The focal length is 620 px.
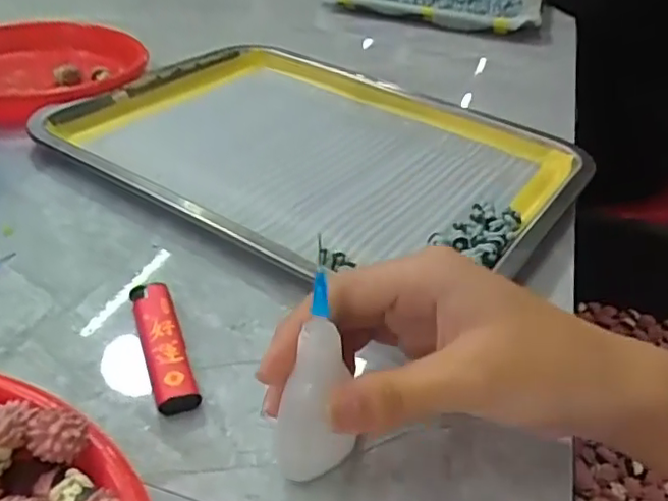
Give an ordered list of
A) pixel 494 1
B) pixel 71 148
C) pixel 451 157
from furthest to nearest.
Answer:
pixel 494 1 → pixel 451 157 → pixel 71 148

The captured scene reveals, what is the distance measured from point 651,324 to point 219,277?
55.8 centimetres

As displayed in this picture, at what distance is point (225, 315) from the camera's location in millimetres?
318

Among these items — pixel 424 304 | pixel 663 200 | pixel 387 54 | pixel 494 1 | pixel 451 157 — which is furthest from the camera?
pixel 663 200

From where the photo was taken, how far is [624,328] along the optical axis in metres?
0.70

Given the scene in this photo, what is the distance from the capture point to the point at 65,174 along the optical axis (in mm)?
410

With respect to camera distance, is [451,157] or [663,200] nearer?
[451,157]

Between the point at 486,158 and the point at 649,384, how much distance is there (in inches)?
11.22

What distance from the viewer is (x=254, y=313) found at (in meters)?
0.32

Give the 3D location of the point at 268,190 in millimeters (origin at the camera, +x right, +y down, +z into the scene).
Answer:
(-43, -39, 411)

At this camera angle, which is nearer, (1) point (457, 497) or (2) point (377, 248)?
(1) point (457, 497)

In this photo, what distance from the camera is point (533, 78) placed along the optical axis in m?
0.78

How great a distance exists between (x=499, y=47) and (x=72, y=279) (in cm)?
56.2

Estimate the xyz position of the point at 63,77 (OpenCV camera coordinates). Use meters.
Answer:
(-0.219, -0.140, 0.503)

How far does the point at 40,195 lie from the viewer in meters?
0.40

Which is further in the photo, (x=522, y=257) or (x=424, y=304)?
(x=522, y=257)

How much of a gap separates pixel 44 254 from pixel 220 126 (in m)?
0.15

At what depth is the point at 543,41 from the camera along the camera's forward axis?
77.6cm

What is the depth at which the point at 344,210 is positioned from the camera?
40.2 cm

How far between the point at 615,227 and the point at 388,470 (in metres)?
0.50

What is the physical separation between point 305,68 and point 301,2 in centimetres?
26.1

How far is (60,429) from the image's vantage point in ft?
0.68

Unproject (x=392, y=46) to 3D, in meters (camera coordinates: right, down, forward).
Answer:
(0.067, -0.234, 0.713)
